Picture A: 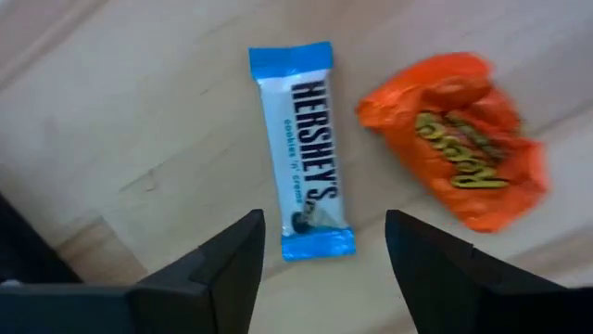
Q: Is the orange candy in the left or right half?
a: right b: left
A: a
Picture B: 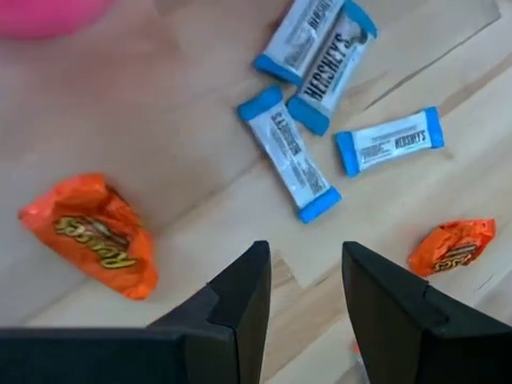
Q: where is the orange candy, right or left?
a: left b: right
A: a
